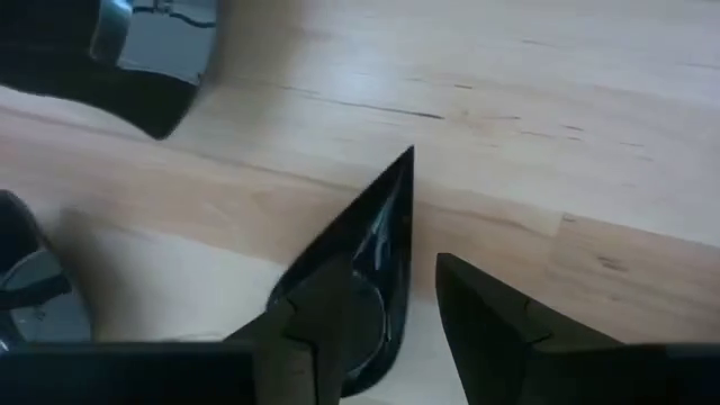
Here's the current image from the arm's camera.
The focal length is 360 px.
distance camera the pointed plate near (377, 225)
Round it. Reply in plain English.
Answer: The pointed plate near (377, 225) lies at roughly 12 cm from the camera.
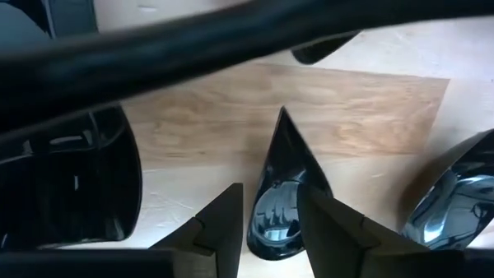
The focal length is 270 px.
distance camera the teardrop plate near (281, 201)
Round it. Reply in plain English.
Answer: The teardrop plate near (281, 201) lies at roughly 13 cm from the camera.
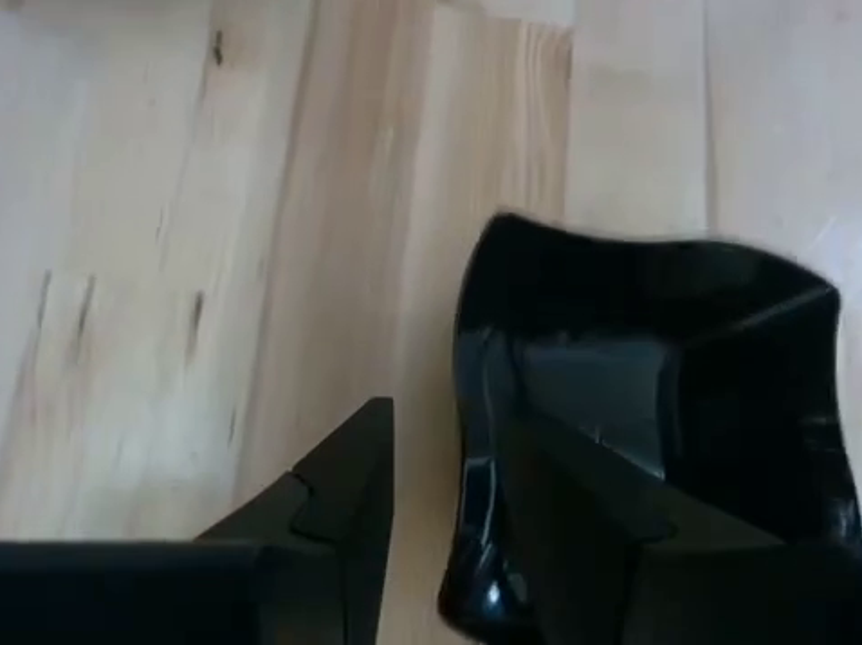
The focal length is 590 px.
distance camera the square plate near (650, 429)
Round it. Reply in plain English.
Answer: The square plate near (650, 429) lies at roughly 14 cm from the camera.
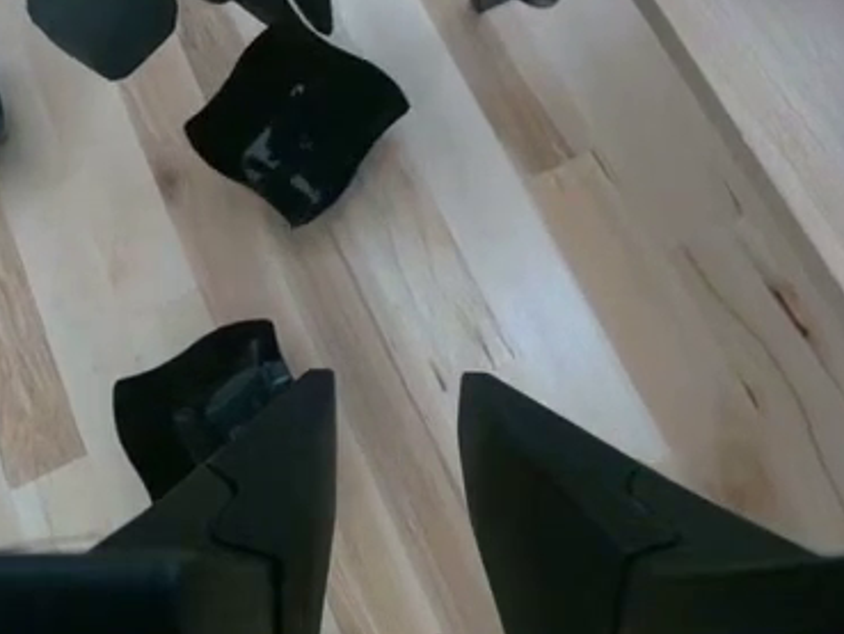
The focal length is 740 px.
distance camera the plate near (195, 403)
Round it. Reply in plain English.
Answer: The plate near (195, 403) lies at roughly 36 cm from the camera.
